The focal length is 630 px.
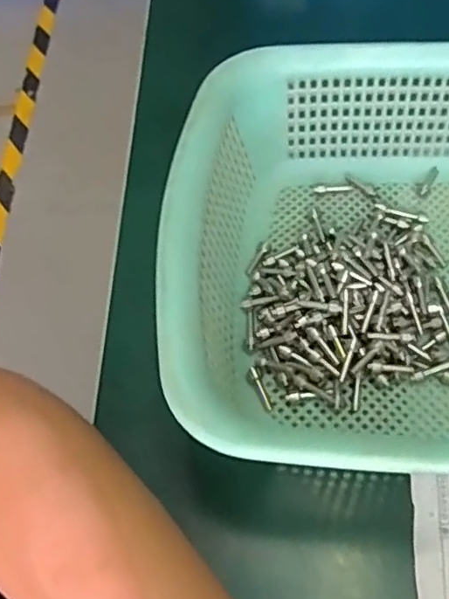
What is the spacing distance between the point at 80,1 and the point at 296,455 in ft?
5.342

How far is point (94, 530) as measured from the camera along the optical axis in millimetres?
232

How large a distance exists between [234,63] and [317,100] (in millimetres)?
50

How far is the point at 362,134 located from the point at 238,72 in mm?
83

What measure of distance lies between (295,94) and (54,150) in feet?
3.666

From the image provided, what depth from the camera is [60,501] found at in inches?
9.36

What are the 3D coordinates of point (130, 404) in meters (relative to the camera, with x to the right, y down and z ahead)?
(-0.043, 0.051, 0.316)

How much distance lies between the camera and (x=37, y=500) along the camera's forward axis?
0.783ft

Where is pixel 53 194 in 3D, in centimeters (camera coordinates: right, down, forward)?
(-33.9, -21.7, 134.2)

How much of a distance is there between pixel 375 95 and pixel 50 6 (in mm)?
1501

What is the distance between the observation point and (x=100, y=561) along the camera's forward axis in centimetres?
22.6

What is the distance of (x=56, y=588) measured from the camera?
229 millimetres

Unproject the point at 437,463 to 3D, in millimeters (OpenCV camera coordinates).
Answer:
(76, 58, 216)

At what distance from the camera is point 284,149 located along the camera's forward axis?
369 millimetres

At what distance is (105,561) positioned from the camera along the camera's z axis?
0.742 ft

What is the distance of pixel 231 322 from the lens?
0.317 meters

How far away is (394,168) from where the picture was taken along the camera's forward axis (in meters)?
0.373
